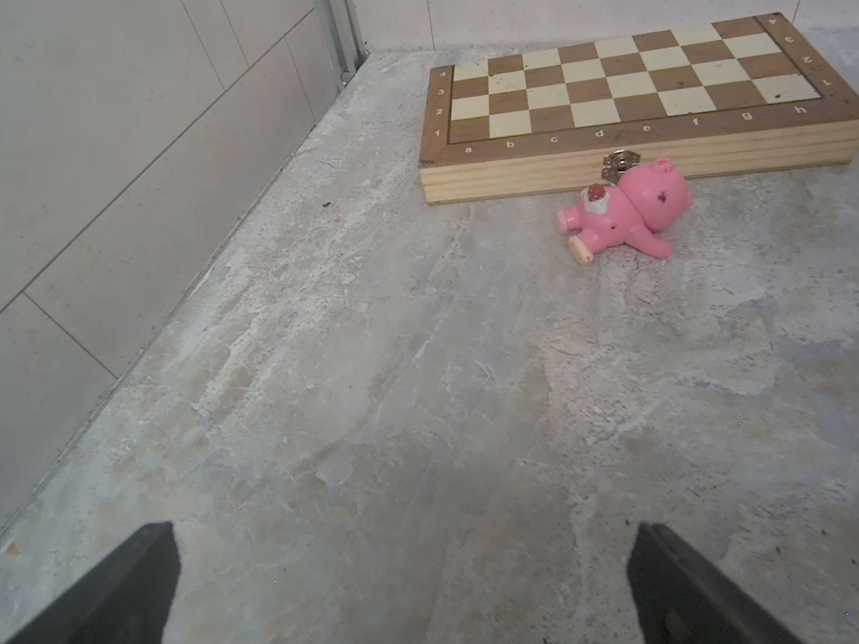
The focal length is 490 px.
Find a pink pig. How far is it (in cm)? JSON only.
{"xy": [623, 212], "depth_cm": 25.6}
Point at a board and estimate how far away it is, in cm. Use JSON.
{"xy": [726, 96], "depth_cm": 29.1}
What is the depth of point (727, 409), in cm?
20.4
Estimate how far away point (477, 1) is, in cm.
48.8
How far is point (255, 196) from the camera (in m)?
0.429
